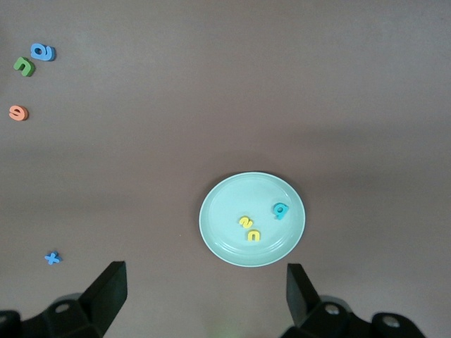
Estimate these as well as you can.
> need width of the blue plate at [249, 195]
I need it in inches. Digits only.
7.7
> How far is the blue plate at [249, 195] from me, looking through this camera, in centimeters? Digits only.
51.7
